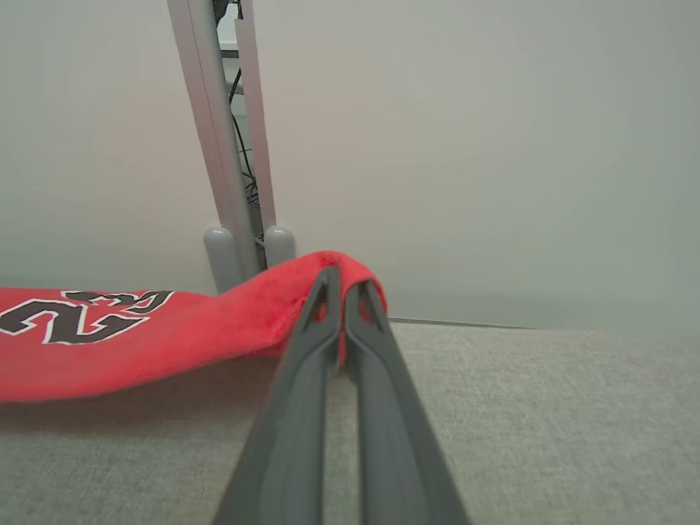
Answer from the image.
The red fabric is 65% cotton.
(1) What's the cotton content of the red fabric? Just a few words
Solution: 65% cotton
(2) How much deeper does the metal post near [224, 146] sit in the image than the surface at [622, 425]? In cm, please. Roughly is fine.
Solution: 22 cm behind.
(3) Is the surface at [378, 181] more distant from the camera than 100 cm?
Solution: nope
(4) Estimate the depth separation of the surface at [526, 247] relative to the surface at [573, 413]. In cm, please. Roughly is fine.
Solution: Approximately 29 cm.
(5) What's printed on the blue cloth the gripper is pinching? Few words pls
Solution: The cloth is red, with black-and-white lettering or numbers.
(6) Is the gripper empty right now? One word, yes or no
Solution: No
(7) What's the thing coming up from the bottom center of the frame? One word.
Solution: gripper
